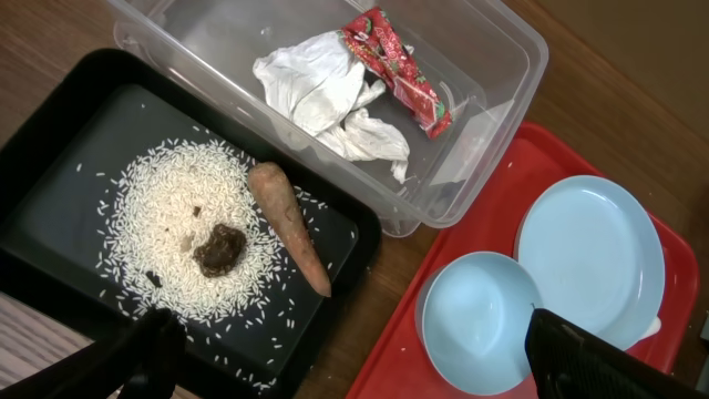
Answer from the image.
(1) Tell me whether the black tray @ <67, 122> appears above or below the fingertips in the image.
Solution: Above
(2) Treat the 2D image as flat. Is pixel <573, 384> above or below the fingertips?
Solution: Below
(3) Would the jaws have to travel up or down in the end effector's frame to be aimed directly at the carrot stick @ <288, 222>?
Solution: down
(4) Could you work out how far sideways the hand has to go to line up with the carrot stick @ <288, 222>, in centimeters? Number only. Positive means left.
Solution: +5.5
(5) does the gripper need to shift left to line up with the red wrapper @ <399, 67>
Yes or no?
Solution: No
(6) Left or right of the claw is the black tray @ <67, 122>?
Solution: left
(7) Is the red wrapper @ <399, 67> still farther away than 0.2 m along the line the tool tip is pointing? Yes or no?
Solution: Yes
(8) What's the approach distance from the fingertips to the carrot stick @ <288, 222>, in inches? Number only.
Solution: 7.4
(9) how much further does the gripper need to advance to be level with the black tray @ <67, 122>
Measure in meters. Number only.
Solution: 0.207
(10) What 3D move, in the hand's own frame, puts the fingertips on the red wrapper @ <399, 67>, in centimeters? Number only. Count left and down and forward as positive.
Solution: -4.1, -3.6, +28.9
